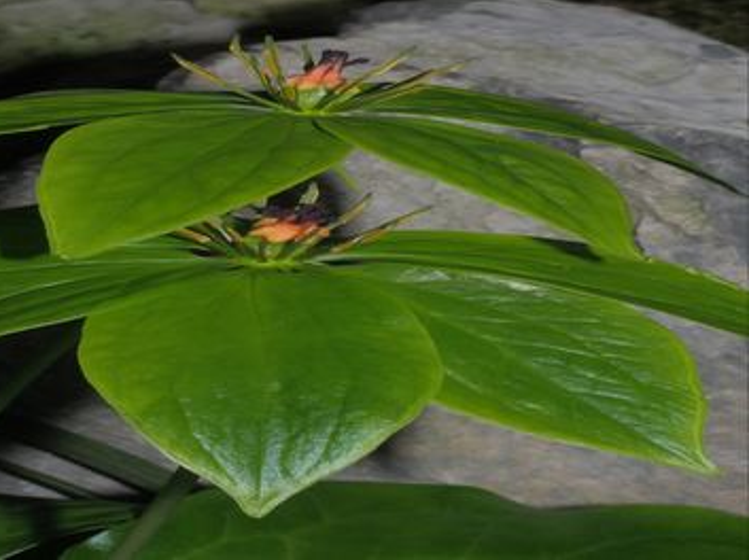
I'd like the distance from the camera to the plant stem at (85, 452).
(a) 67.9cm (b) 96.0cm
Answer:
a
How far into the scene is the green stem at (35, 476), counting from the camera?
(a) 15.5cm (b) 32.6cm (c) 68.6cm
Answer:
c
